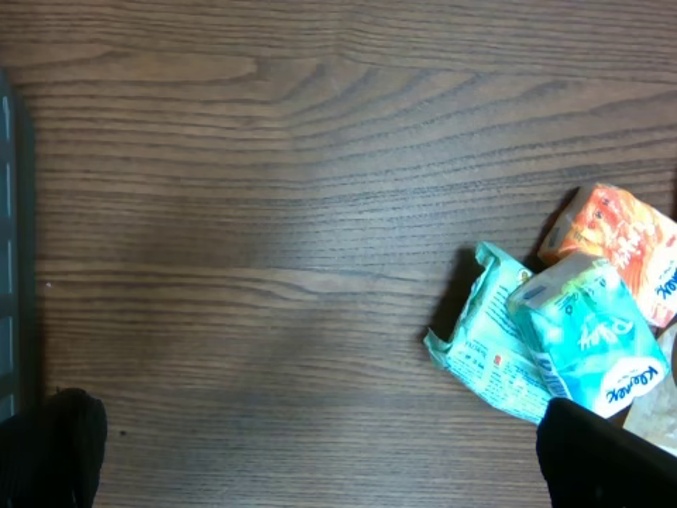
Which of the image's two halves, right or left, should you print if you want the orange pack at (608, 226) in the print? Right
Which way, right or left, is the correct direction to pan the camera to centre the teal pack at (602, 364)? Right
Poking the orange pack at (608, 226) so it moves toward the image's vertical centre line: left or right side? Right
Does dragging the teal pack at (602, 364) rightward take it away from the middle of the image? Yes
